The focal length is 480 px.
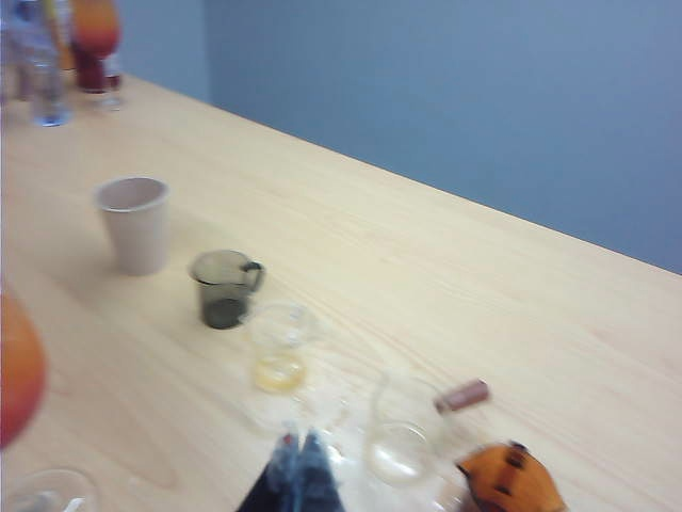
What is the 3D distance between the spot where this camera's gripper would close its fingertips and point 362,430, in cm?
33.2

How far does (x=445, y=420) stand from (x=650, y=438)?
0.178m

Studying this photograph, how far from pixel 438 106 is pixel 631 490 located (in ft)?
4.494

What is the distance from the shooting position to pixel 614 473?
1.286ft

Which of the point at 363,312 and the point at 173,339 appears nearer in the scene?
the point at 173,339

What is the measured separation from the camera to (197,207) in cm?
68.6

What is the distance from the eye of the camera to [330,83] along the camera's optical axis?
5.828 feet

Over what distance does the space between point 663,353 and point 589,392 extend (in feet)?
0.384

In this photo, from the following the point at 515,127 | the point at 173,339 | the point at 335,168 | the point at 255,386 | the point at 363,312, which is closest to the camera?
the point at 255,386

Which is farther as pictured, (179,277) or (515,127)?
(515,127)

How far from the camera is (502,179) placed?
5.114 ft

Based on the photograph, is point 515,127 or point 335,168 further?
point 515,127

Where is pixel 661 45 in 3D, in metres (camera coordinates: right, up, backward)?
(0.766, 0.510, -1.180)

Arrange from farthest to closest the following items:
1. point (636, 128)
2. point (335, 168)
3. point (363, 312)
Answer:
1. point (636, 128)
2. point (335, 168)
3. point (363, 312)

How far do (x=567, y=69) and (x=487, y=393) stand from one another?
1.208 metres

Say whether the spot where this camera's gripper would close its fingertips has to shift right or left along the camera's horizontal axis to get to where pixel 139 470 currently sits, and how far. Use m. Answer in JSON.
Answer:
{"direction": "left", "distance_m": 0.147}

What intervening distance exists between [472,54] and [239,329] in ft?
4.115

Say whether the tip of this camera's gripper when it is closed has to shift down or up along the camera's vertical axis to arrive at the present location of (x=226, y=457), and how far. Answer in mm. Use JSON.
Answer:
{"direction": "down", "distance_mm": 121}

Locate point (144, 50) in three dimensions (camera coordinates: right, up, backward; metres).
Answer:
(-0.744, 0.748, -1.788)

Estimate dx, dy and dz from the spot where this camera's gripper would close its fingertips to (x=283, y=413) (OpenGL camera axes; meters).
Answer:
(-0.045, -0.099, -0.321)

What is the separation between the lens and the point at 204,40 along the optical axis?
6.487 feet

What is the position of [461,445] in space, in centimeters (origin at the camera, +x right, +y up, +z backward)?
(9.5, -15.8, -40.4)

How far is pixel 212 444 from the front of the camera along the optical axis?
0.389m

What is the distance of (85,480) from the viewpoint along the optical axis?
356mm

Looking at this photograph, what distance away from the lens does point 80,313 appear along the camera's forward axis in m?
0.498

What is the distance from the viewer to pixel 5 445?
249 millimetres

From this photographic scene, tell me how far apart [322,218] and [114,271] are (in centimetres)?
27.4
